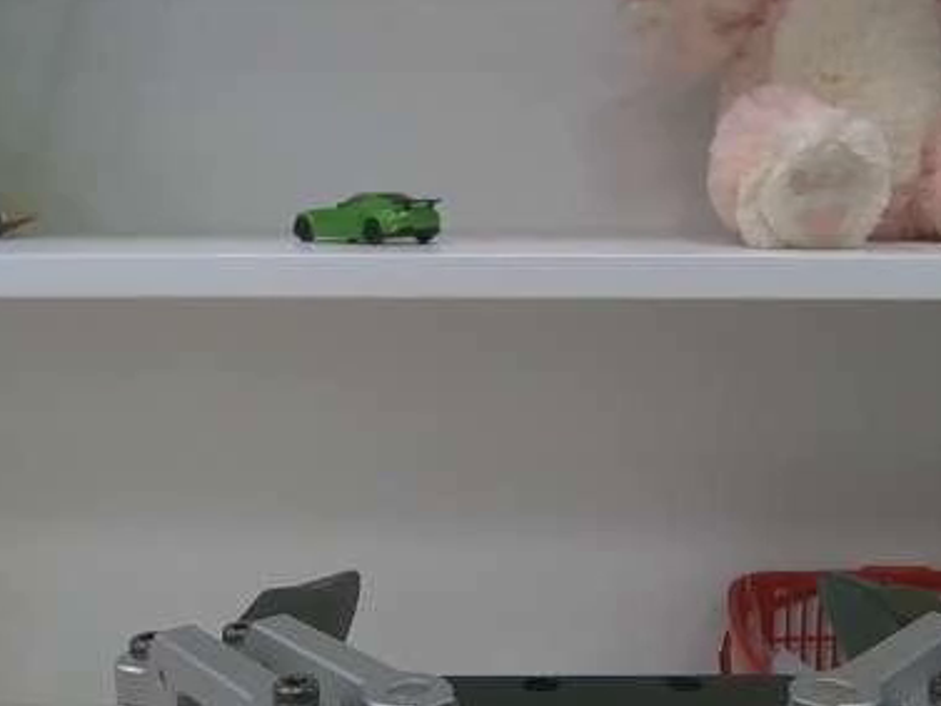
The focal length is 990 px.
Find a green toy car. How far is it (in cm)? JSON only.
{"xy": [368, 218], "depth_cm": 47.2}
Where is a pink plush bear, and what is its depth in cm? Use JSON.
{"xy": [874, 16], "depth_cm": 49.8}
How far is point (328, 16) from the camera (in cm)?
62.1
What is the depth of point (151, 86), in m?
0.632
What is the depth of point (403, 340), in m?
0.657
